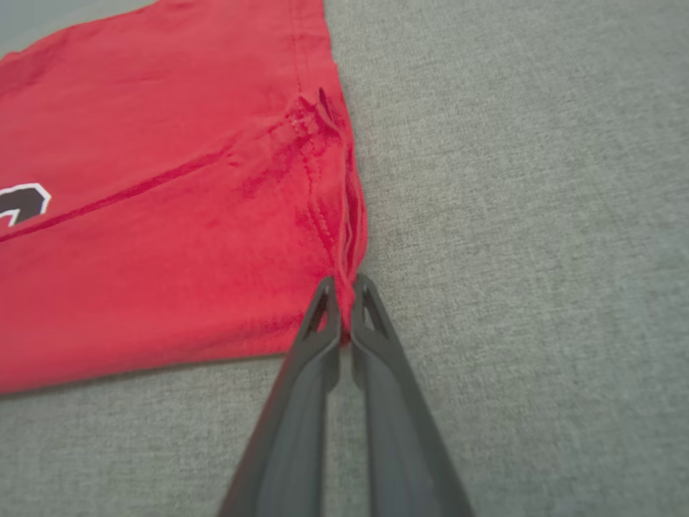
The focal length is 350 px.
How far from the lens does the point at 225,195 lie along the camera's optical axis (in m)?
0.136

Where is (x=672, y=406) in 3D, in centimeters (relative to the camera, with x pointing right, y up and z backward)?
(8.3, -3.7, -8.9)

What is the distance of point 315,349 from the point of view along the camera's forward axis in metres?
0.077

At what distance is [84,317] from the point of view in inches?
4.94

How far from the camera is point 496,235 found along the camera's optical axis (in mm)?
114

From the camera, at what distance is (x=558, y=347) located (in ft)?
0.325

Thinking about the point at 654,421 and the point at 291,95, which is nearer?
the point at 654,421

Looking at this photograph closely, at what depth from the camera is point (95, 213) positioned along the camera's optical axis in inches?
5.68

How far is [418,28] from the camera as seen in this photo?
16.8cm

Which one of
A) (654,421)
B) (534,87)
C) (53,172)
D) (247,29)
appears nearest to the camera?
(654,421)

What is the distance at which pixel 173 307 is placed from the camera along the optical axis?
0.395ft

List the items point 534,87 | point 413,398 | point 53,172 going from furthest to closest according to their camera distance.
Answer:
point 53,172
point 534,87
point 413,398

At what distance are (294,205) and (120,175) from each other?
0.086m

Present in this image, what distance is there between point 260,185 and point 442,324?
82 mm

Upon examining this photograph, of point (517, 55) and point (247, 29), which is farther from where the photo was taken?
point (247, 29)

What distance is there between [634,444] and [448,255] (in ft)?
0.218

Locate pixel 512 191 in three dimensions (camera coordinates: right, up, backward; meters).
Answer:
(0.056, 0.022, -0.120)

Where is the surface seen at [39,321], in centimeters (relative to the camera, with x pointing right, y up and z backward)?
(-11.5, -2.4, -12.8)

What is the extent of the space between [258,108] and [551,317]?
13.7cm

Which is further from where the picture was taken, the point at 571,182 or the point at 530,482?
the point at 571,182

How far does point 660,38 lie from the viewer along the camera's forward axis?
14.0 cm

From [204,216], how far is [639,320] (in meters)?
0.142

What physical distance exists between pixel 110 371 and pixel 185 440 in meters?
0.037
